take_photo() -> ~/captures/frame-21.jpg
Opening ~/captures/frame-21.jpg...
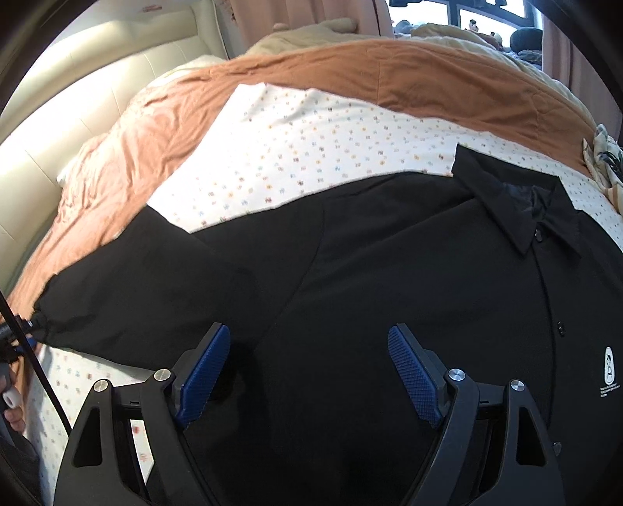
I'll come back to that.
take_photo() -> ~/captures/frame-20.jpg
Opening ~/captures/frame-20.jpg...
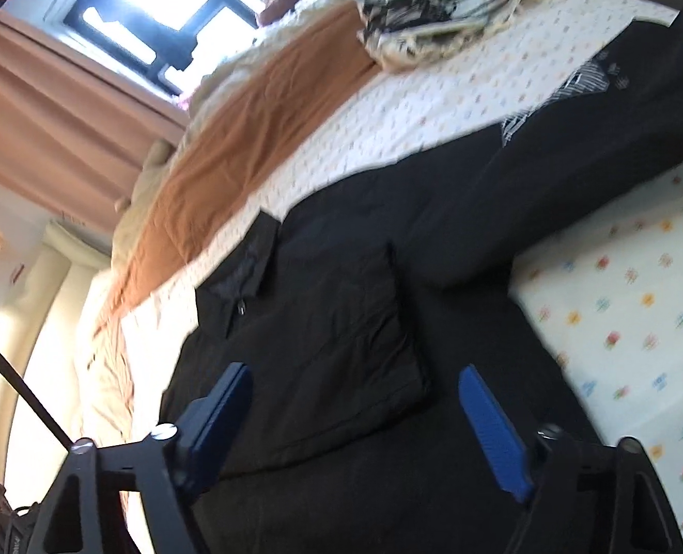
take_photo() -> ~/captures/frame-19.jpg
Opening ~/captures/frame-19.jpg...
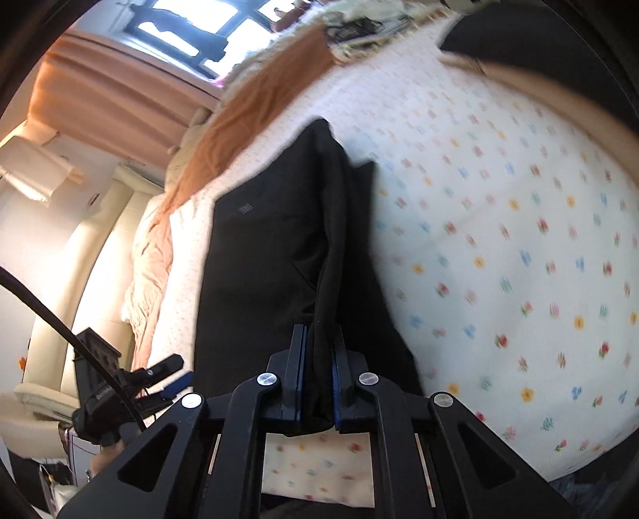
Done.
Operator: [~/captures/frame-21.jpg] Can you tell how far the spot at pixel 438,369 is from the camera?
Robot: Approximately 7.2 centimeters.
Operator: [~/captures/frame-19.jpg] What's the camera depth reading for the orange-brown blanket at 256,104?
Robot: 68.8 centimeters or so.
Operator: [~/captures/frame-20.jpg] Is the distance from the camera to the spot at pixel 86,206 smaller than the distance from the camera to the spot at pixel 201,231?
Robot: nope
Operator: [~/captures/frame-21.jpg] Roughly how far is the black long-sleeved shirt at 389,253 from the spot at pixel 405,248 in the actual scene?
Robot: Approximately 1.2 centimeters.
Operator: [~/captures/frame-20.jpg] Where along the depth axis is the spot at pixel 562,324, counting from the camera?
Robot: Roughly 16.4 centimeters from the viewpoint.
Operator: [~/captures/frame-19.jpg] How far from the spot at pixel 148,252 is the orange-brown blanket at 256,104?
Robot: It comes to 81.4 centimeters.
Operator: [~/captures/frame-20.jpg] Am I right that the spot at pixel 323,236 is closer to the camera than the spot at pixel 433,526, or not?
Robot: nope
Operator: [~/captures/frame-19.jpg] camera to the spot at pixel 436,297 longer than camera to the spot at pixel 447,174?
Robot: nope
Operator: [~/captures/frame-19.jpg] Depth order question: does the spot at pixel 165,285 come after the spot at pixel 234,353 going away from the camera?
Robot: yep
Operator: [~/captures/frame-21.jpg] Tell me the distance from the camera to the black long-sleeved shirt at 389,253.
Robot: It's roughly 15.5 centimeters from the lens.
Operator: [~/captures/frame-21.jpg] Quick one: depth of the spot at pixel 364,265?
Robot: Depth: 15.4 centimeters.
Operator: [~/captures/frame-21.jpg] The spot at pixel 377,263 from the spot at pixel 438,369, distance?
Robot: Approximately 9.0 centimeters.
